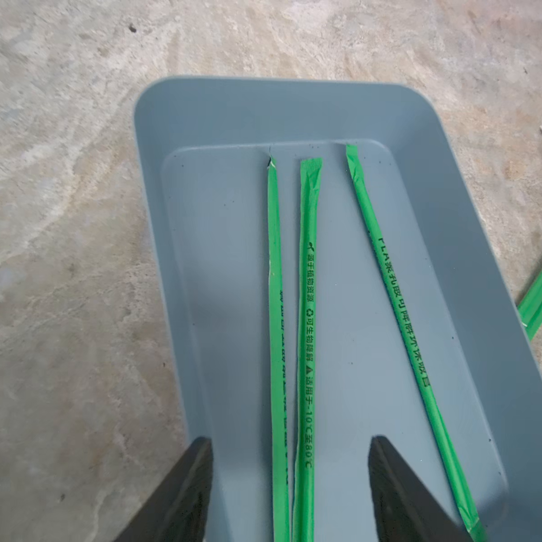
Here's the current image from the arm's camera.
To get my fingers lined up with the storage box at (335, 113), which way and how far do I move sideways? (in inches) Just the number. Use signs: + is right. 1.0
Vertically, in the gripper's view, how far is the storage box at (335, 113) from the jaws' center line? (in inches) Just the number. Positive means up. 3.4
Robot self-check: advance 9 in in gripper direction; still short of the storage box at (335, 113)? No
